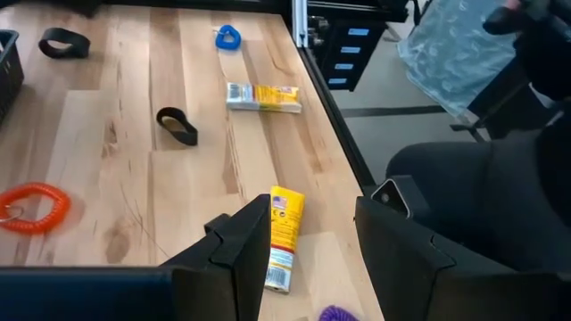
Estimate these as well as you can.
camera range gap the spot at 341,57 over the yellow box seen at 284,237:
382 millimetres.
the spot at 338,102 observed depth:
1750 millimetres.
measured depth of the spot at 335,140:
373 millimetres.
